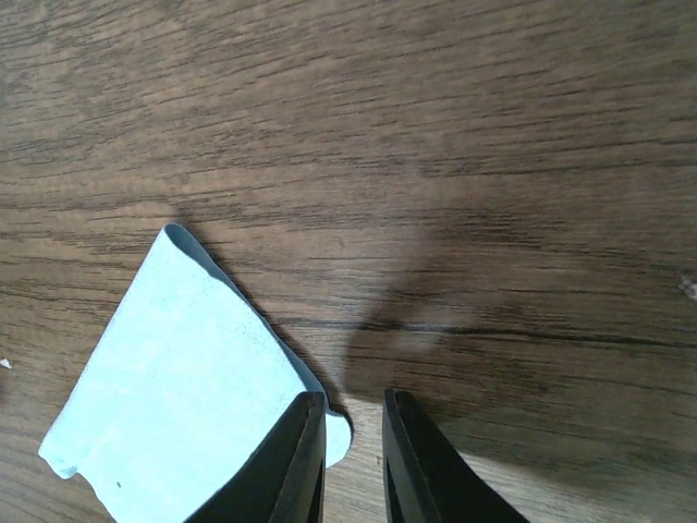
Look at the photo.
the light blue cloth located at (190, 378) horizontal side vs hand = left
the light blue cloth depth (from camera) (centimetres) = 12
